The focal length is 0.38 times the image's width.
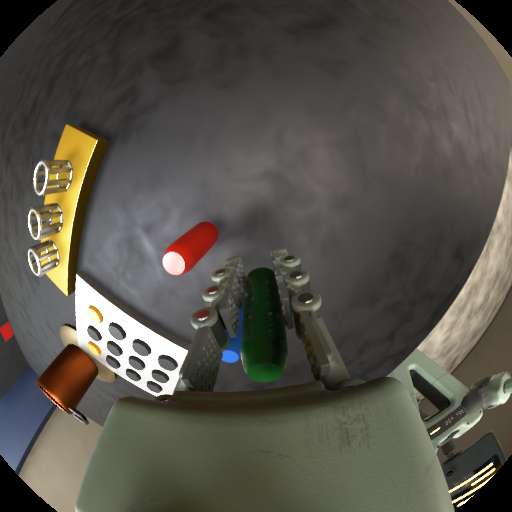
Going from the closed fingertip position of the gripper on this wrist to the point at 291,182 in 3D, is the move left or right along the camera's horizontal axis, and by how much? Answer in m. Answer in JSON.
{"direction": "right", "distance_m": 0.038}

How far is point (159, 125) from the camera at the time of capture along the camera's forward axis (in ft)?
0.586

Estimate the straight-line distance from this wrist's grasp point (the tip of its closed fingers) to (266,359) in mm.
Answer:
74

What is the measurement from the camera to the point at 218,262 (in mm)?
236

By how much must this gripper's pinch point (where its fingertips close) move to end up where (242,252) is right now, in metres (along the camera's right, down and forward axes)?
(-0.017, -0.019, 0.082)

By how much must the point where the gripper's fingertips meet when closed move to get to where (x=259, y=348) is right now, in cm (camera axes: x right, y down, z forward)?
(0.0, 3.1, -6.1)

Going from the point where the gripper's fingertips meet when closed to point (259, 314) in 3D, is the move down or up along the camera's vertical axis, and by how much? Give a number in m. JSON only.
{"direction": "down", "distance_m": 0.020}

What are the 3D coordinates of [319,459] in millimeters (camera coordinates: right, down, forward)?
(11, 37, 20)

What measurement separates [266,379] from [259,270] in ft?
0.301

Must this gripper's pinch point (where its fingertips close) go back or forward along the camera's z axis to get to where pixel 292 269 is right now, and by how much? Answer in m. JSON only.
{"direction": "back", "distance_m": 0.023}

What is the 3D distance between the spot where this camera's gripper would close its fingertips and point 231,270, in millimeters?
21

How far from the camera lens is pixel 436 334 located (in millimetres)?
1435

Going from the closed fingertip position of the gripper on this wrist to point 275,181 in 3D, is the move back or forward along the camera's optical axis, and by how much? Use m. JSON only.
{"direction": "forward", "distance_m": 0.054}

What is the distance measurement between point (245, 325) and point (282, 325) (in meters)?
0.022

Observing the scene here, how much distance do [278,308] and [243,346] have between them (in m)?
0.036

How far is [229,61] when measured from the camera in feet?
0.494

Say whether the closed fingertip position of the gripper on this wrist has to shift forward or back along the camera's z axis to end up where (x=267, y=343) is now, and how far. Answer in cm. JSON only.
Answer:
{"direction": "back", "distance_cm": 5.9}

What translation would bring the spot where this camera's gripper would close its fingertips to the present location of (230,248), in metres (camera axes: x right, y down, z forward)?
(-0.032, -0.023, 0.081)

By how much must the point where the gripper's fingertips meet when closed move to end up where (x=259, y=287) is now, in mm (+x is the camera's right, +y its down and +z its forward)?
(1, 8, -10)

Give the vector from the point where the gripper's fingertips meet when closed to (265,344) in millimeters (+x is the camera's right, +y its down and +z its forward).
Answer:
(3, 29, -59)
